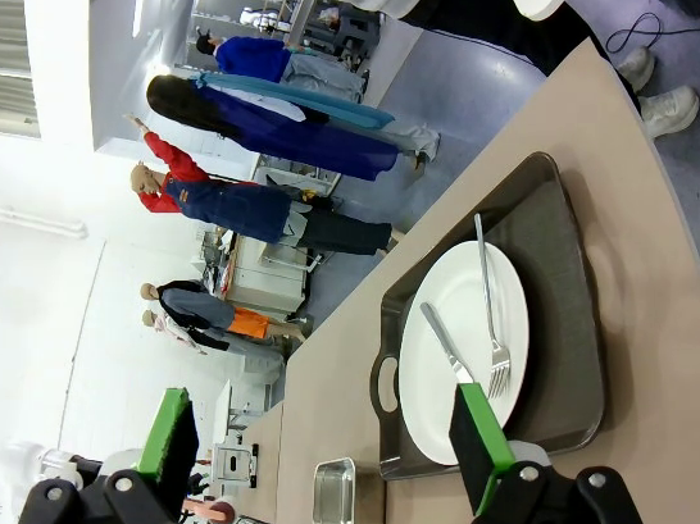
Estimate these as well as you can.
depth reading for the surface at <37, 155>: 4.442 m
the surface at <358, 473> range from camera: 0.613 m
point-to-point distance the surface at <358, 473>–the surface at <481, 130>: 1.761 m
